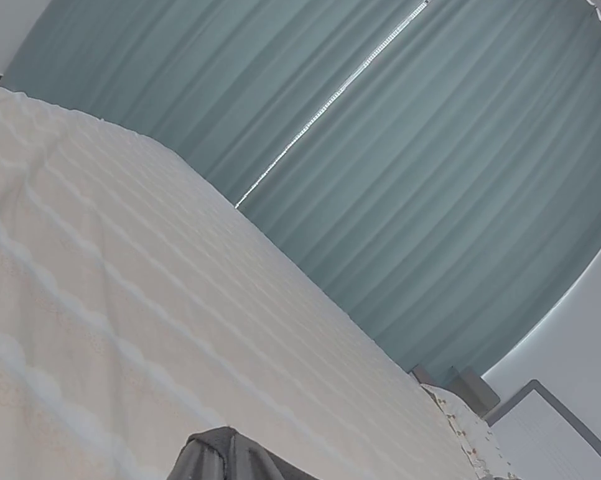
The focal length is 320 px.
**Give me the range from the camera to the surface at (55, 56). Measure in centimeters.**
136.1

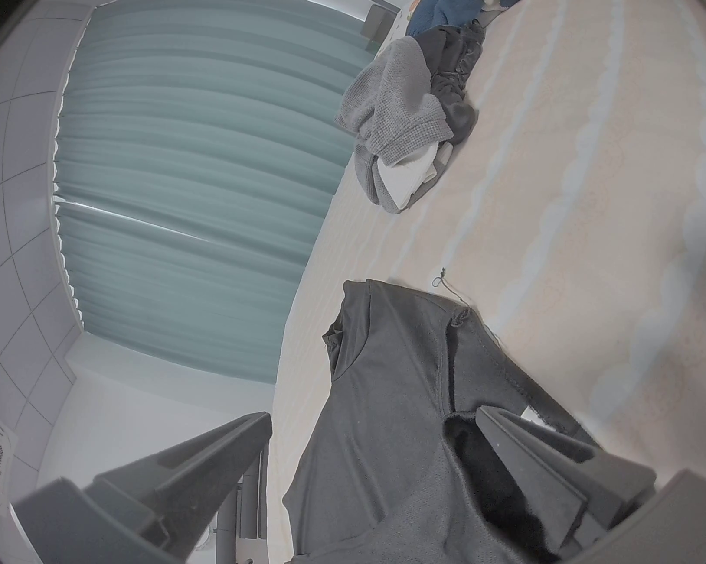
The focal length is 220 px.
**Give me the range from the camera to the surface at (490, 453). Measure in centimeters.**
8.8

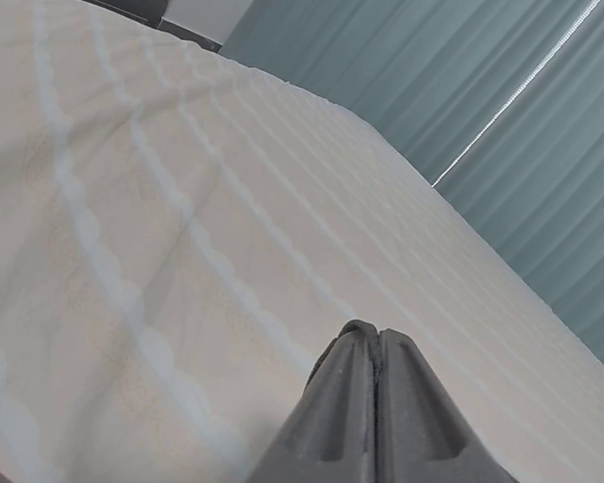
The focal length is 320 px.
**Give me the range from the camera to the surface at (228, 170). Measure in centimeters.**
31.5

